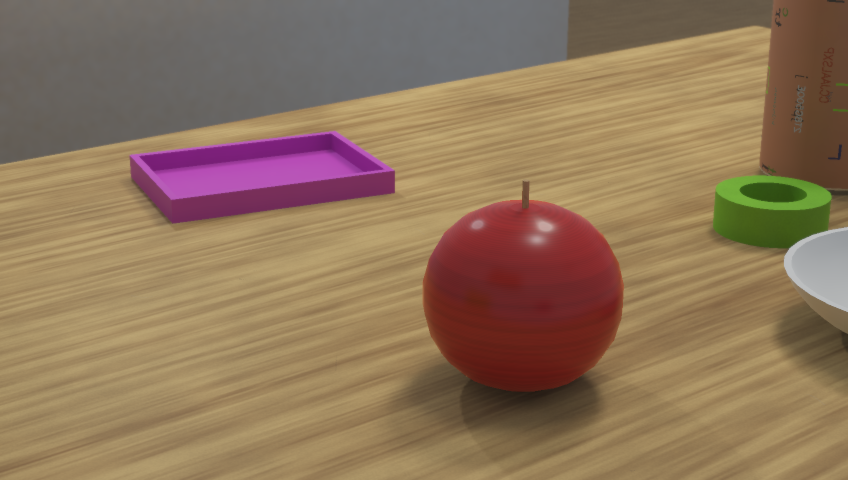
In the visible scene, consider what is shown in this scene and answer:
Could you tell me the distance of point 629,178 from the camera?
30.05 inches

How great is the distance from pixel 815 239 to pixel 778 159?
155mm

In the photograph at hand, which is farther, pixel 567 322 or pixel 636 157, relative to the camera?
pixel 636 157

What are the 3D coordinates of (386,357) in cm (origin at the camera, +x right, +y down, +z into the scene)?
(-1.5, 4.6, 54.2)

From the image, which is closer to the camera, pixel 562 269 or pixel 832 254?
pixel 562 269

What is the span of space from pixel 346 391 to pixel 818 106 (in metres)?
0.335

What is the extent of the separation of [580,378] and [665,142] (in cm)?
33.7

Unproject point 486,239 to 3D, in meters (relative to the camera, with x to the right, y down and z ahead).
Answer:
(0.022, 0.000, 0.487)

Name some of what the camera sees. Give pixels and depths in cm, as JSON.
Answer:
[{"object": "tray", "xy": [259, 176], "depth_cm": 75.4}]

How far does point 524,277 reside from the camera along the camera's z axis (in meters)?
0.477

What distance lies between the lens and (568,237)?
487 mm

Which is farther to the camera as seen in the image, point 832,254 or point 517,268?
point 832,254

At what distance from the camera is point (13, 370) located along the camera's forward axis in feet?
1.738

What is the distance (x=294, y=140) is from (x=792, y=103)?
10.78 inches

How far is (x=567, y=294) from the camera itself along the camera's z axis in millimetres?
478

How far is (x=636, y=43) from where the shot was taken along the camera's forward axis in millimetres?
4277

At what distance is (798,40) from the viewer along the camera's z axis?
718mm

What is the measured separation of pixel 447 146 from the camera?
822 millimetres
